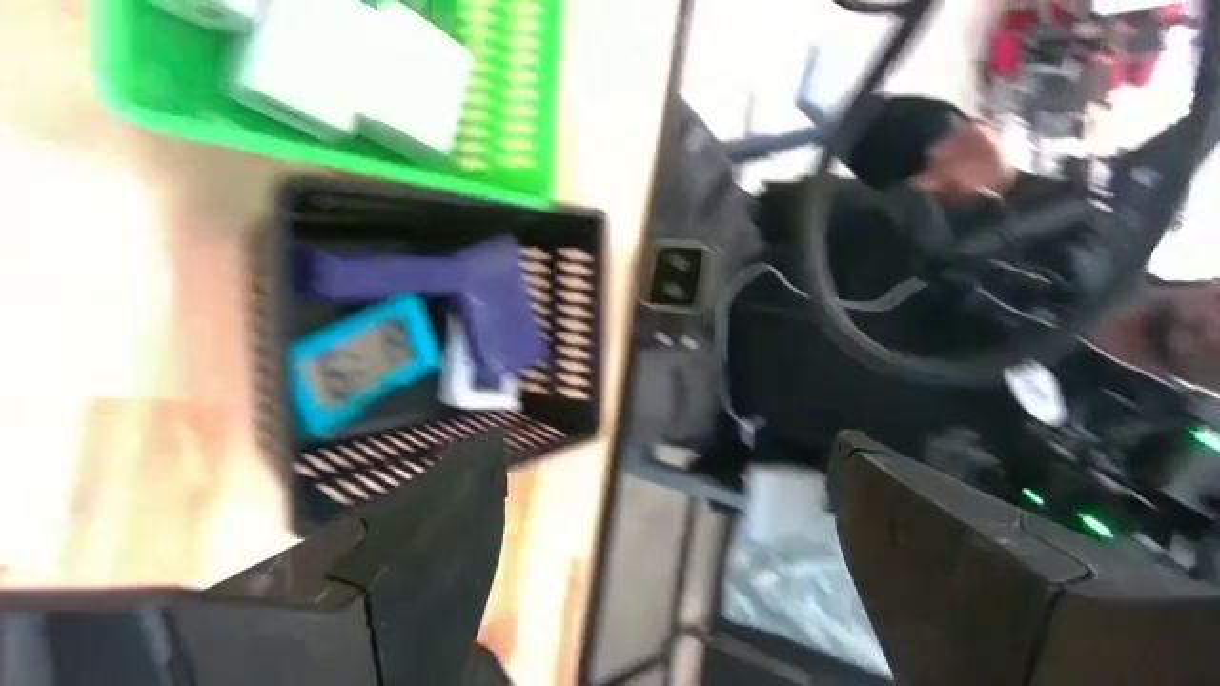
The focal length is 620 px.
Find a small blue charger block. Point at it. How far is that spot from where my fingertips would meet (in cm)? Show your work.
Where the fingertips would meet: pixel (672, 457), depth ≈ 11.0 cm
Small blue charger block: pixel (363, 359), depth ≈ 24.4 cm
Ahead = object depth − fingertip depth = 24.4 − 11.0 = 13.4 cm
Right of the fingertips ≈ -11.0 cm
Down from the fingertips ≈ -1.5 cm
Straight-line distance = √(ahead² + right² + down²) = √(13.4² + (-11.0)² + (-1.5)²) = 17.4 cm
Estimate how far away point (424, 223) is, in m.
0.248
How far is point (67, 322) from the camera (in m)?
0.181
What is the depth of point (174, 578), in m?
0.210
